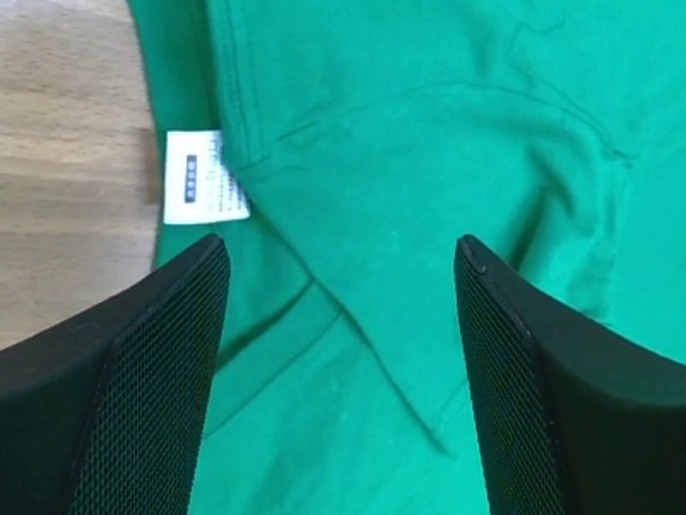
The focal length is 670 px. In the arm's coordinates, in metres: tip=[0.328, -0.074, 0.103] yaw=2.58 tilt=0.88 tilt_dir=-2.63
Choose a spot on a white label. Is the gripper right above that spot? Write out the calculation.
White label: pixel (202, 194)
Going straight down, the gripper lands at: (226, 187)
Gap right in the image ≈ -0.008 m
Gap up in the image ≈ -0.001 m
Image right, in the arm's axes = (cos(yaw), sin(yaw)) = (cos(2.58), sin(2.58)) = (-0.846, 0.533)
Image up, in the arm's axes = (-sin(yaw), cos(yaw)) = (-0.533, -0.846)
Move = gap right · image right + gap up · image up = -0.008 · (-0.846, 0.533) + (-0.001) · (-0.533, -0.846) = (0.007, -0.003) m
New position = tip + move = (0.328, -0.074) + (0.007, -0.003) = (0.335, -0.077) m
Distance to move = √(0.007² + (-0.003)²) = 0.008 m
Lined up (within 0.02 m)? 0.008 < 0.02, so yes
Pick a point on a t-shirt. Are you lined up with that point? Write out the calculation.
T-shirt: pixel (640, 94)
Going straight down, the gripper lands at: (226, 187)
Gap right in the image ≈ 0.204 m
Gap up in the image ≈ 0.025 m
Image right, in the arm's axes = (cos(yaw), sin(yaw)) = (cos(2.58), sin(2.58)) = (-0.846, 0.533)
Image up, in the arm's axes = (-sin(yaw), cos(yaw)) = (-0.533, -0.846)
Move = gap right · image right + gap up · image up = 0.204 · (-0.846, 0.533) + 0.025 · (-0.533, -0.846) = (-0.186, 0.088) m
New position = tip + move = (0.328, -0.074) + (-0.186, 0.088) = (0.142, 0.014) m
Distance to move = √((-0.186)² + 0.088²) = 0.206 m
Lined up (within 0.02 m)? 0.206 ≥ 0.02, so no
